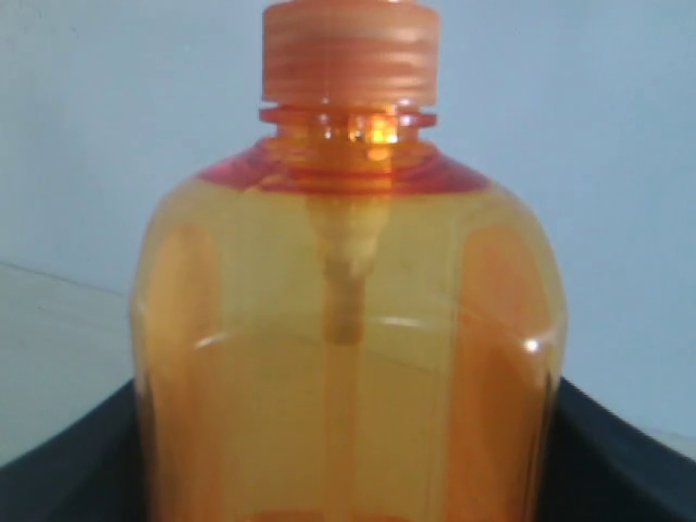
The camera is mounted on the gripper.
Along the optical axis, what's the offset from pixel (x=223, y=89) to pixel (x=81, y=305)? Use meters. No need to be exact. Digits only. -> 0.10
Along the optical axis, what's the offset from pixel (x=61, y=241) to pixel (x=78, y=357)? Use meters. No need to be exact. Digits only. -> -0.08
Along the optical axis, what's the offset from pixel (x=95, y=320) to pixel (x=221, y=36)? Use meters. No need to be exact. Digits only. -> -0.10
